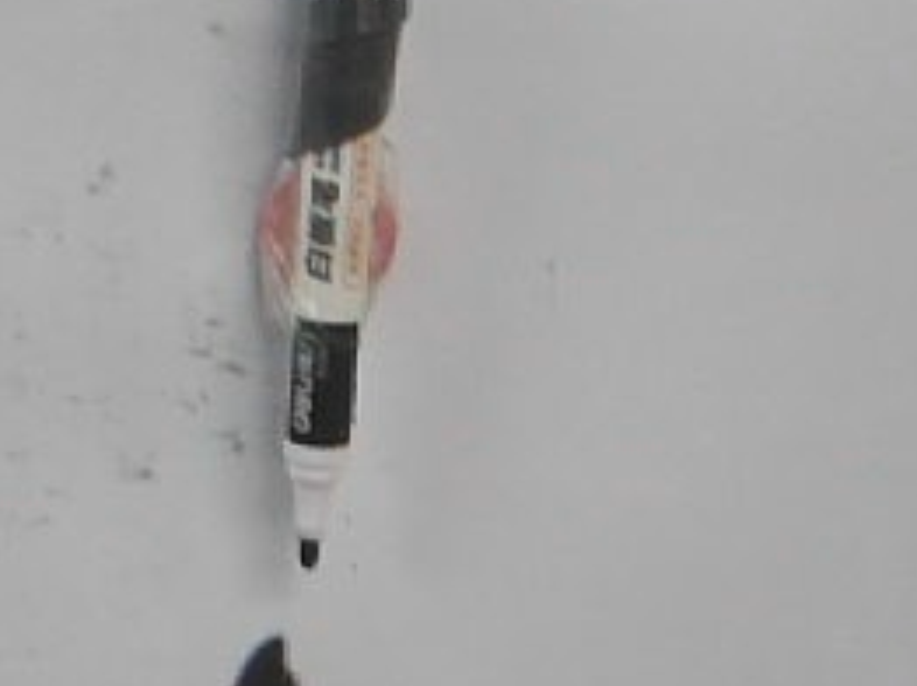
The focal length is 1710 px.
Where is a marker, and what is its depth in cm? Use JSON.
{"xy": [330, 215], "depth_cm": 35.4}
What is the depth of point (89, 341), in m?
0.391
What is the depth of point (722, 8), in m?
0.363
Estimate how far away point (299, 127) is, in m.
0.357
